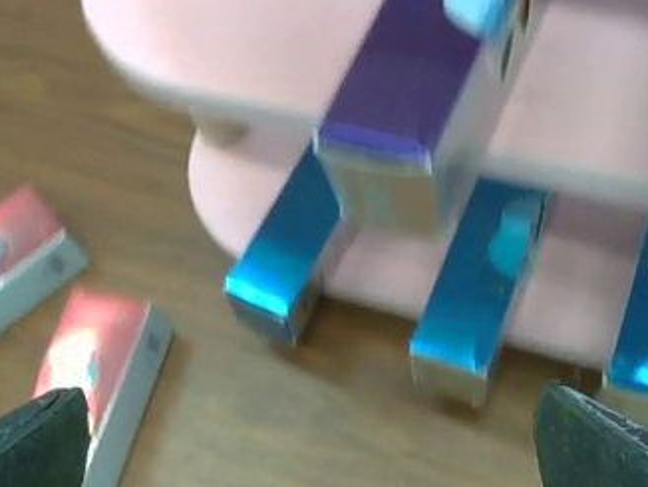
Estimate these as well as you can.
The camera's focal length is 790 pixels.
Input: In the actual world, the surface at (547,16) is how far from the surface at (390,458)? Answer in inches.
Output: ~9.7 inches
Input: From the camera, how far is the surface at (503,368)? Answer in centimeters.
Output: ~45.4 centimeters
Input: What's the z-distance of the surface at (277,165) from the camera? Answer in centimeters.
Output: ~51.4 centimeters
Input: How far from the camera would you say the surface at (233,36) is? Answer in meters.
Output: ~0.345 meters
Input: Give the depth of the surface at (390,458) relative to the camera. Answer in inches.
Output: ~17.2 inches
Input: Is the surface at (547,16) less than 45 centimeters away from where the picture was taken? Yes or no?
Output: yes
